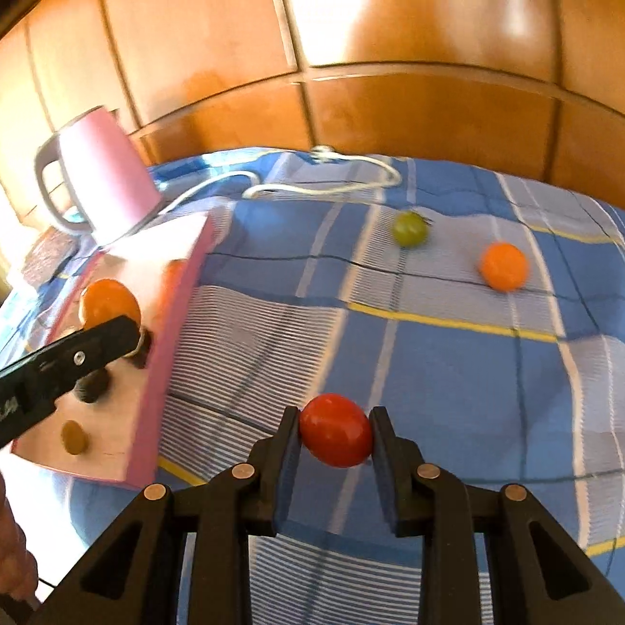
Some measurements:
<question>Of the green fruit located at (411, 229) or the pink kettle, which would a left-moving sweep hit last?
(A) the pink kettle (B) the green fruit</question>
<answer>(A) the pink kettle</answer>
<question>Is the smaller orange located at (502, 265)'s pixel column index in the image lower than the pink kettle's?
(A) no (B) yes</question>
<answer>(A) no</answer>
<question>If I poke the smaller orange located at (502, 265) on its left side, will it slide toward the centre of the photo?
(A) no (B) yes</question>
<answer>(A) no</answer>
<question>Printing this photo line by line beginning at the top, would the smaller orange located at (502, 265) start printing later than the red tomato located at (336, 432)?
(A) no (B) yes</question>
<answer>(A) no</answer>
